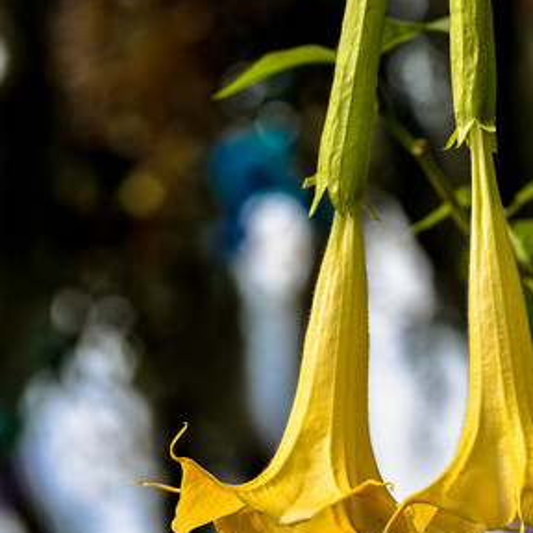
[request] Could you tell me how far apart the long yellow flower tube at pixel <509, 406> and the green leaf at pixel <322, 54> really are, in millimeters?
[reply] 252 millimeters
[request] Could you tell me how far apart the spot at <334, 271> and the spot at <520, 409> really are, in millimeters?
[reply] 104 millimeters
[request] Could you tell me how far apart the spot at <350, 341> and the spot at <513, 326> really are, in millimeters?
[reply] 69 millimeters
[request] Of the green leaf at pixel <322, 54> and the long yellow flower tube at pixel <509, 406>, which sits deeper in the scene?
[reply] the green leaf
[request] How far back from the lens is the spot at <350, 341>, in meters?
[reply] 0.71 meters
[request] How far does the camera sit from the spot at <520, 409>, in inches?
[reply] 27 inches
